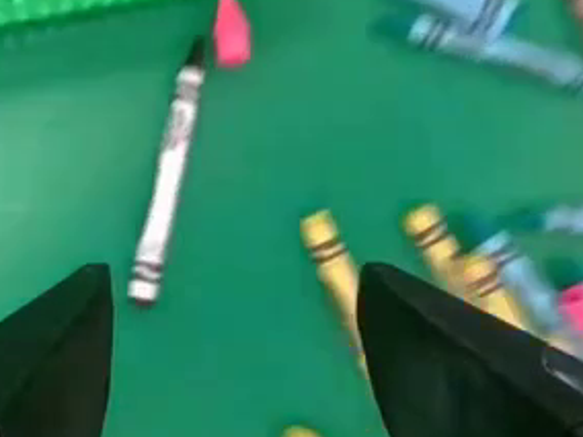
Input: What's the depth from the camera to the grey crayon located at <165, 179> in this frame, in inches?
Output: 8.3
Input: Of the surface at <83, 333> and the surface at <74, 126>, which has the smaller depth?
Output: surface at <83, 333>
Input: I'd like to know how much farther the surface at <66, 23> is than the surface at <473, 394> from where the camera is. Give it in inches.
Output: 5.2
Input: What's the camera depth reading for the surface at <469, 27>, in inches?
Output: 10.4
